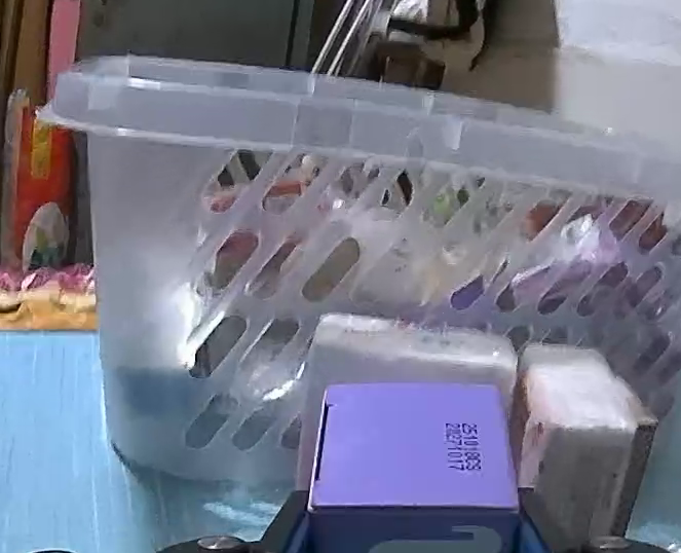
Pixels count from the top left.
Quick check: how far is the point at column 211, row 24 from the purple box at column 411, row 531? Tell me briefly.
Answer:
About 2681 millimeters.
